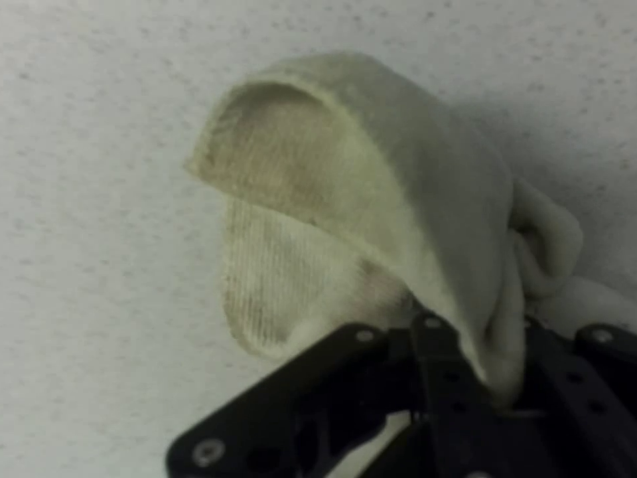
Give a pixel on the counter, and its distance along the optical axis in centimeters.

(62,265), 20.3 centimetres

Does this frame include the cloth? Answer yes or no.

Yes.

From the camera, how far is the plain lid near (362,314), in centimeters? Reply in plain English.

This photo doesn't show any plain lid.

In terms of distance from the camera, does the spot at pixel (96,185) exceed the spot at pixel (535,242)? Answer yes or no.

Yes.

